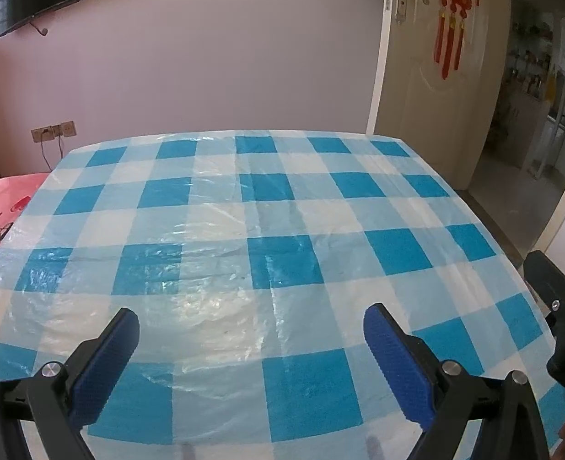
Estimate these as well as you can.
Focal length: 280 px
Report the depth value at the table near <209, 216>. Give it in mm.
268 mm
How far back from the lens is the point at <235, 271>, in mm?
221 mm
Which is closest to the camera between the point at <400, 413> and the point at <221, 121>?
The point at <400, 413>
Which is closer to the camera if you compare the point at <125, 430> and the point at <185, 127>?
The point at <125, 430>
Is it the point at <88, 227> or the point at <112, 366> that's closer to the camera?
The point at <112, 366>
